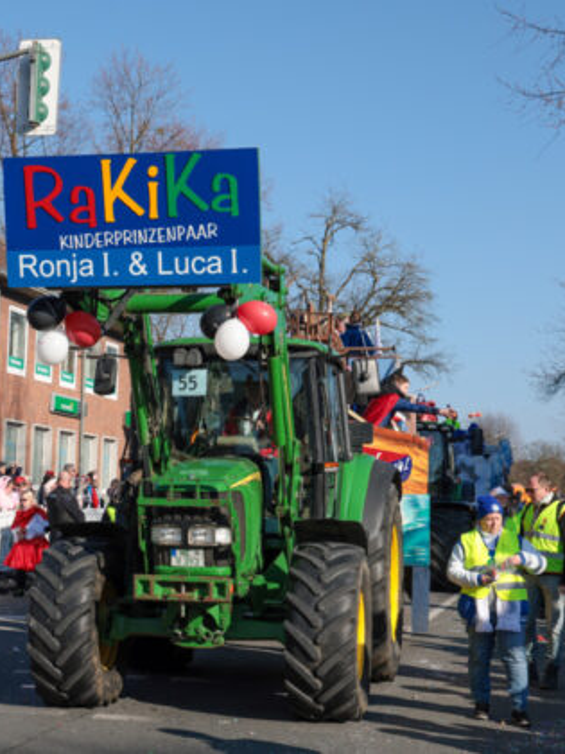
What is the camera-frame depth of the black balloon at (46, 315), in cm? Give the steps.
Opposite edges: (26, 312), (67, 312)
Real size across the view ≈ 29.5 cm
Size in pixels = 67 - 26 = 41 px
Focal length ≈ 1310 px
Depth = focal length * real size / size in pixels = 1310 * 29.5 / 41 = 942.6 cm
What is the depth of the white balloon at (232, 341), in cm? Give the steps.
Opposite edges: (232, 317), (232, 361)
Real size across the view ≈ 29.9 cm
Size in pixels = 361 - 317 = 44 px
Depth = focal length * real size / size in pixels = 1310 * 29.9 / 44 = 890.2 cm
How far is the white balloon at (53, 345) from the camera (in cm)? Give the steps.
Opposite edges: (53, 329), (53, 366)
Real size across the view ≈ 26.4 cm
Size in pixels = 366 - 329 = 37 px
Depth = focal length * real size / size in pixels = 1310 * 26.4 / 37 = 934.7 cm
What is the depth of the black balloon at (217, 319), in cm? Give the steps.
Opposite edges: (228, 305), (203, 334)
Real size across the view ≈ 27.2 cm
Size in pixels = sqrt((228 - 203)^2 + (334 - 305)^2) = 38 px
Depth = focal length * real size / size in pixels = 1310 * 27.2 / 38 = 937.7 cm
